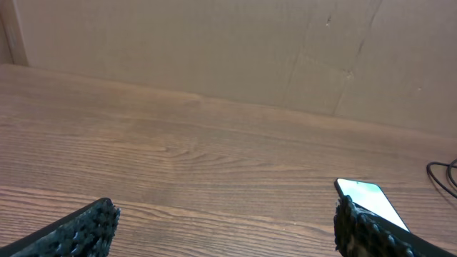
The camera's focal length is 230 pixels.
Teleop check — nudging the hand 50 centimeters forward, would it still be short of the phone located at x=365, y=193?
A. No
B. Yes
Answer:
A
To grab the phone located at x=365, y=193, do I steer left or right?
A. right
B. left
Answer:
A
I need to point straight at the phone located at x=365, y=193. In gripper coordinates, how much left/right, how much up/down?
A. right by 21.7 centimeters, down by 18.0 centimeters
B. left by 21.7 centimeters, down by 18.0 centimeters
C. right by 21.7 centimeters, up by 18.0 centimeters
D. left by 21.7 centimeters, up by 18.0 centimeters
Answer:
A
